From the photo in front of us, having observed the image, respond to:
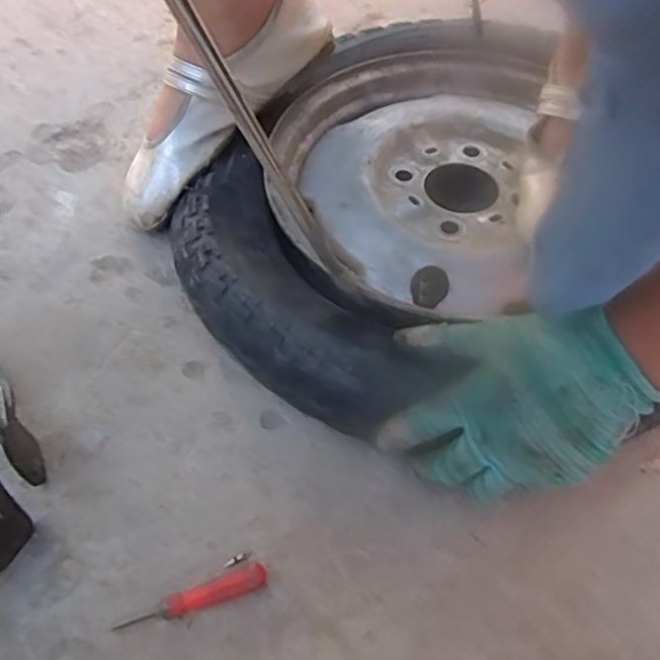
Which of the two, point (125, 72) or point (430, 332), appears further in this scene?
point (125, 72)

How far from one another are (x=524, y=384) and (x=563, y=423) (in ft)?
0.096

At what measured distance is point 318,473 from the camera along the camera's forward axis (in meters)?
0.421

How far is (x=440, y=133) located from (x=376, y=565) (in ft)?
1.228

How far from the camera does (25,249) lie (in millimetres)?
536

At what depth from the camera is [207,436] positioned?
436 millimetres

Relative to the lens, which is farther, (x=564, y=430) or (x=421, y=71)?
(x=421, y=71)

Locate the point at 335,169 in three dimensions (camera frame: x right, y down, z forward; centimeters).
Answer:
(0.5, -13.6, 51.6)

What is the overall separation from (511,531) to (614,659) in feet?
0.284

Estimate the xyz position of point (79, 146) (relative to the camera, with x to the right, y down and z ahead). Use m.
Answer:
(-0.254, -0.186, 0.620)

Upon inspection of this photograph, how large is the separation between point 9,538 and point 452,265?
345mm

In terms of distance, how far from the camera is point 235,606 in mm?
367

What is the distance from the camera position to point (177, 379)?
0.462 metres

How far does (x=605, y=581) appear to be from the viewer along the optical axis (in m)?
0.375

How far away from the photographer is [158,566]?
0.381m

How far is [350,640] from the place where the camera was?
0.354 m

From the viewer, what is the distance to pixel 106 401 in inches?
17.67

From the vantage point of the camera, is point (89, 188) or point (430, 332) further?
point (89, 188)

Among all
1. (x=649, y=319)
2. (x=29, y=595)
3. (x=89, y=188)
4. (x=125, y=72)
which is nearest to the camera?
(x=649, y=319)

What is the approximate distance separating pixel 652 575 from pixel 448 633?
5.28 inches

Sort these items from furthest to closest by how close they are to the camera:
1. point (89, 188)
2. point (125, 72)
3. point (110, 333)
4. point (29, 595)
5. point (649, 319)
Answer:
point (125, 72) → point (89, 188) → point (110, 333) → point (29, 595) → point (649, 319)

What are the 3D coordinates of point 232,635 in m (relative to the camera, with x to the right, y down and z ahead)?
(-0.057, 0.179, 0.357)

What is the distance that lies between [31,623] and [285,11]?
47.7 cm
